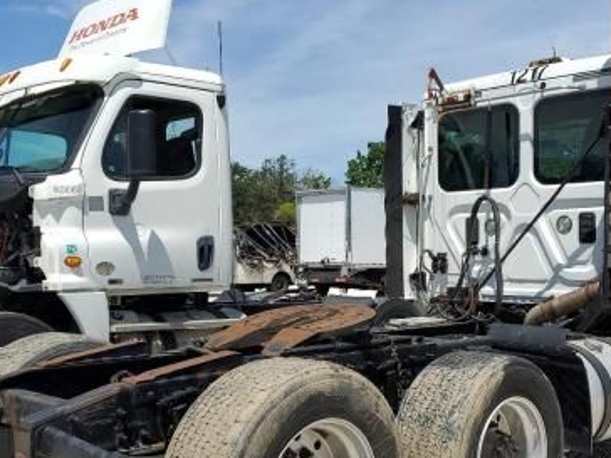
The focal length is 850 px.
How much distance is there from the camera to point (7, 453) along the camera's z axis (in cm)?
417

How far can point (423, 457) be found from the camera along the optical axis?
387 cm

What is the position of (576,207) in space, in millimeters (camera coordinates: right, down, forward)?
(1980, -163, 6047)

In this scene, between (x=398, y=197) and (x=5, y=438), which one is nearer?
(x=5, y=438)

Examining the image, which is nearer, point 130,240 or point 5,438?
point 5,438

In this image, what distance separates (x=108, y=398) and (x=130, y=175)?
3.30 m

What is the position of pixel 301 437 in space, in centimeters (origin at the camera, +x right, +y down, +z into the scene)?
(-2, 85, 344)

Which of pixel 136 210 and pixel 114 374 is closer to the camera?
pixel 114 374

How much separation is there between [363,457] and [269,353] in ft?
2.33

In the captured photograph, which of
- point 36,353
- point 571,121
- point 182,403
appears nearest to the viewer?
point 182,403

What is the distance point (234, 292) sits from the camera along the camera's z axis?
7631 millimetres

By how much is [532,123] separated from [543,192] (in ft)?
1.72

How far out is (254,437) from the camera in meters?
3.01

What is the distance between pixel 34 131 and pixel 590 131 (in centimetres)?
429

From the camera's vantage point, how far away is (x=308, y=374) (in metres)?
3.29

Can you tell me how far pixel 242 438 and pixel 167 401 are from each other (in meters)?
0.70

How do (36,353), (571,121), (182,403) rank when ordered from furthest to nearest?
1. (571,121)
2. (36,353)
3. (182,403)

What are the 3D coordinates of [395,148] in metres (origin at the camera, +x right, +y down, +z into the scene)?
(0.76, -0.68, 7.14)

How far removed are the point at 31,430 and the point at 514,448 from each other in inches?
94.9

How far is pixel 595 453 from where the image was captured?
6134mm

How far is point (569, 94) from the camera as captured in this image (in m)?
6.07

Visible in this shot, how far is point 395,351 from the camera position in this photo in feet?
14.9

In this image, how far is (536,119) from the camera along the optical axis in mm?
6260
